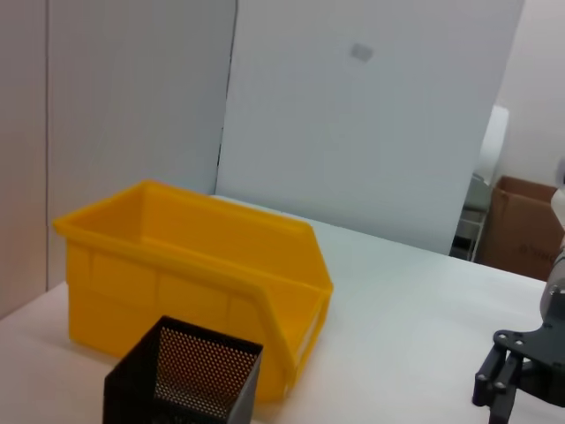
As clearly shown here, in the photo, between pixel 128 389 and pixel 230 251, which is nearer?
pixel 128 389

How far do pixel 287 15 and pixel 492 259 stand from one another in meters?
2.02

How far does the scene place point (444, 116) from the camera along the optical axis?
789 mm

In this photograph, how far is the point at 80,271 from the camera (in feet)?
1.47

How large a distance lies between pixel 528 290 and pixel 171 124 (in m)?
0.53

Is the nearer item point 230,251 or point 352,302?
point 230,251

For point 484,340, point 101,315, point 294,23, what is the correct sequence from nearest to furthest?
point 101,315 < point 484,340 < point 294,23

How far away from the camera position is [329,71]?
808 millimetres

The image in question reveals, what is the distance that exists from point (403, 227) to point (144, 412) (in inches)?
25.18

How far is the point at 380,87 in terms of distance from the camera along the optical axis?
2.614ft

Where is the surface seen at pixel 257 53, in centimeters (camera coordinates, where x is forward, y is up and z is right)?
(82.7, 24.7, -2.9)

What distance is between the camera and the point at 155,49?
0.64 meters

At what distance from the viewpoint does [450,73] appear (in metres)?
0.77

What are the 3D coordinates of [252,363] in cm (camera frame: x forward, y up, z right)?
(34.7, -9.6, -1.5)

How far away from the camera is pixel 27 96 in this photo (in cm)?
46.8

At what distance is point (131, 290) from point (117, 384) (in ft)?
0.50

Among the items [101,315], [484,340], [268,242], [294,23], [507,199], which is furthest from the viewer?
[507,199]

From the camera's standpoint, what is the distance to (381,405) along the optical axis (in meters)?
0.47

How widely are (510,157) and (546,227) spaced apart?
454 mm

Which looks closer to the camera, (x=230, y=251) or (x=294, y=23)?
(x=230, y=251)

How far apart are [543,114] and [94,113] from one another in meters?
2.51

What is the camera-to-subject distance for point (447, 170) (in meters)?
0.81

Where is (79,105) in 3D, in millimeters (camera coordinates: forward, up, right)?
(533, 108, -194)
